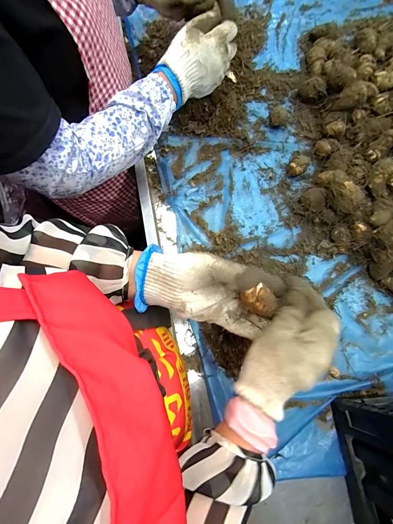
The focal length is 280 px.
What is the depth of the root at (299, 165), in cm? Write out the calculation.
Edges: (287, 164), (309, 164)
Actual size: about 4.2 cm
Apparent size = 309 - 287 = 22 px
Depth = focal length * actual size / apparent size = 280 * 4.2 / 22 = 53.5 cm
